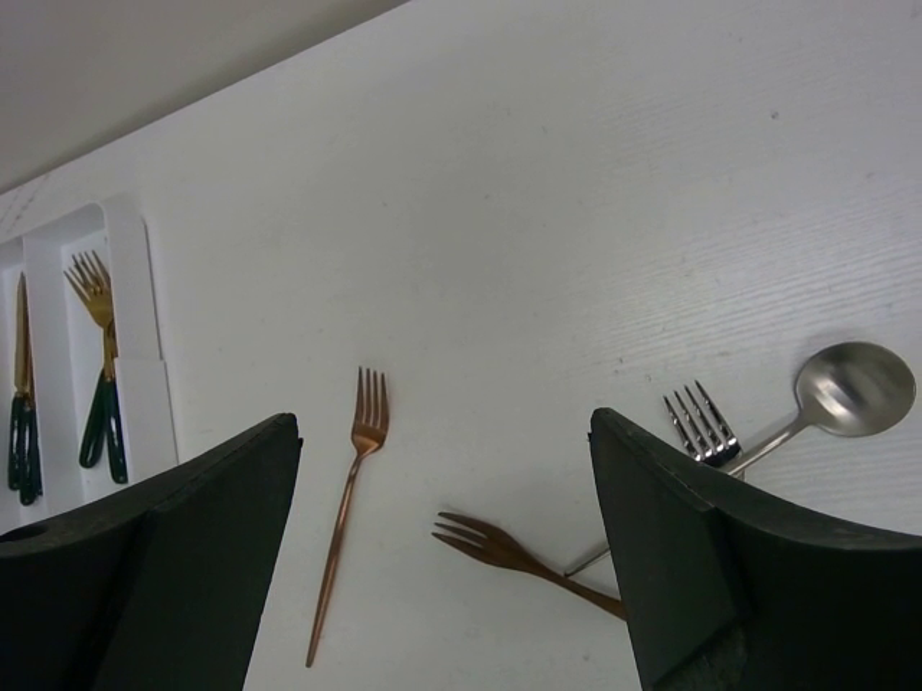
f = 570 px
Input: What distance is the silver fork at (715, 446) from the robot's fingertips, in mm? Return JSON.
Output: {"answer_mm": 226}
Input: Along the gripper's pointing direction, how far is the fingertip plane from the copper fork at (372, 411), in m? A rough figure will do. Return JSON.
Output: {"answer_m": 0.14}
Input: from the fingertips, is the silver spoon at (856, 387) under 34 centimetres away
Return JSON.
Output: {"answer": true}
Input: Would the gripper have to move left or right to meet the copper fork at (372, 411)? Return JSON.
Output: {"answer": "left"}
